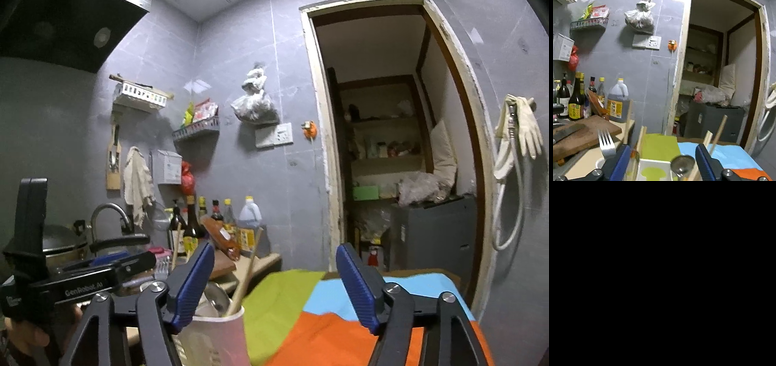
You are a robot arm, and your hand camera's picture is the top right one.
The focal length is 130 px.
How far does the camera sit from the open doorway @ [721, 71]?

Around 201.2 centimeters.

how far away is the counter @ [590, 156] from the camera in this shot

Around 32.8 centimeters.

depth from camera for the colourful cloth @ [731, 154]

Roughly 45.6 centimeters.

